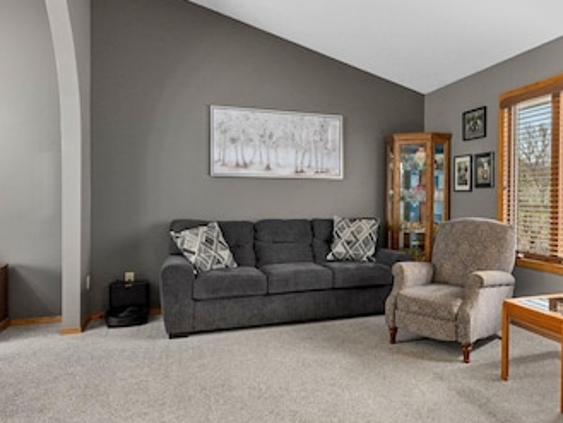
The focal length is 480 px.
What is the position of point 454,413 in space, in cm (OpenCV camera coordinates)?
(88, 103, 233)

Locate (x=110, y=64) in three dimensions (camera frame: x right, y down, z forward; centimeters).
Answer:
(-153, -137, 479)

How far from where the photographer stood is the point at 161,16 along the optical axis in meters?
4.91

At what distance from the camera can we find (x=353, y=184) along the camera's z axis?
5332mm

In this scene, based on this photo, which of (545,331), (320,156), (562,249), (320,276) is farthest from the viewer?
(320,156)

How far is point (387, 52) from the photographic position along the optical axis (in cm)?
468

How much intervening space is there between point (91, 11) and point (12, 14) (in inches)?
23.8

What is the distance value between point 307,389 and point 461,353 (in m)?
1.20

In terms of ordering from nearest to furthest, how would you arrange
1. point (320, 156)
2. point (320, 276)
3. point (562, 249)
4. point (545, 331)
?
point (545, 331) < point (562, 249) < point (320, 276) < point (320, 156)

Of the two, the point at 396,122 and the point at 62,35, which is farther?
the point at 396,122

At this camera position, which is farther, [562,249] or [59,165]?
[59,165]

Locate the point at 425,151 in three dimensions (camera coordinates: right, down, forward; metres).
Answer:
(1.55, -0.64, 4.94)

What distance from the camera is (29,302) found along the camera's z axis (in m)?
4.60

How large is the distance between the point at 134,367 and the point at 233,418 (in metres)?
1.13

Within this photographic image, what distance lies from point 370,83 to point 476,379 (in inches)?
141

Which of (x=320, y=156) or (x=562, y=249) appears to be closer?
(x=562, y=249)

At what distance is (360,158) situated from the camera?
5343mm

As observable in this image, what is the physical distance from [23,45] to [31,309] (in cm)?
226

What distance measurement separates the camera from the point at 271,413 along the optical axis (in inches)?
98.6

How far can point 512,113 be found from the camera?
401 cm

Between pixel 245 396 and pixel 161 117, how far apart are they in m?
3.04

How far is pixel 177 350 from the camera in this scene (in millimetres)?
3701

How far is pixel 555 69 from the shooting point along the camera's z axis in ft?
11.3
